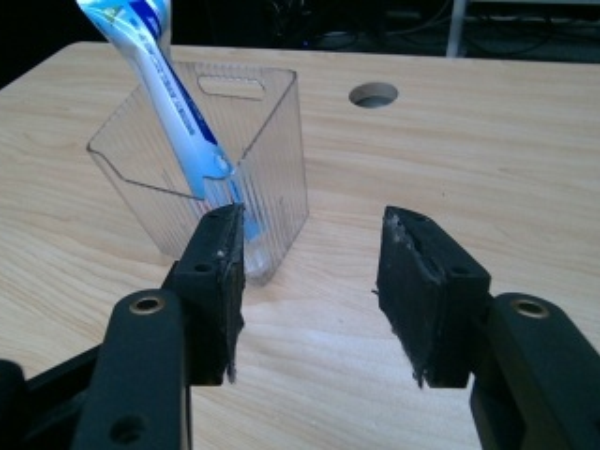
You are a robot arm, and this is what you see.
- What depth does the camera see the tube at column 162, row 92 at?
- Maybe 9.6 inches.
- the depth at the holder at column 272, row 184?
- About 9.7 inches.
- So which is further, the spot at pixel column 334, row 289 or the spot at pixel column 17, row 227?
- Farther: the spot at pixel column 17, row 227
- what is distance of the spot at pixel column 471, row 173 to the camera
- I'd say 13.0 inches.
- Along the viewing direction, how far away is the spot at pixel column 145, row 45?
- The spot at pixel column 145, row 45 sits about 9.5 inches away.
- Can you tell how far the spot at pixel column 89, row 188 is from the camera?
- Around 15.3 inches.
